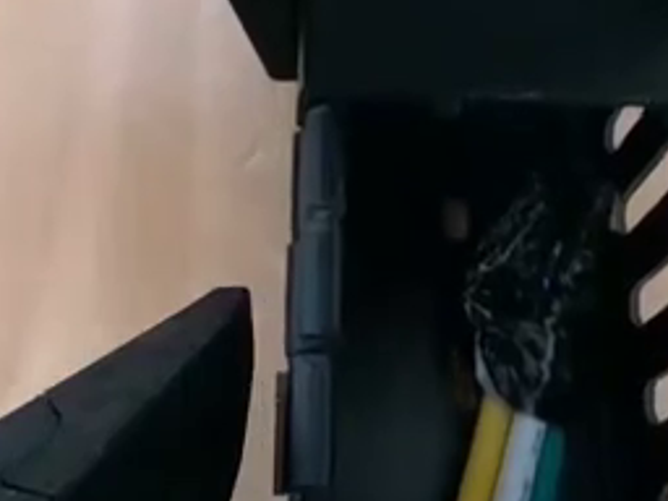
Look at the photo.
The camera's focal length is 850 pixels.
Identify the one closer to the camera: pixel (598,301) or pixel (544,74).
Pixel (544,74)
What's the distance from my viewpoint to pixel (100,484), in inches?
2.6 inches
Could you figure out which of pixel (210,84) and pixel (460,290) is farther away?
Pixel (210,84)
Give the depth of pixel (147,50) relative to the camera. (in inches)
6.0 inches
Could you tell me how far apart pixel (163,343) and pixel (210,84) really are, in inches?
3.0 inches
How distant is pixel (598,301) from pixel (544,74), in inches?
1.5 inches
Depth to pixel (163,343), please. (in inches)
3.4 inches
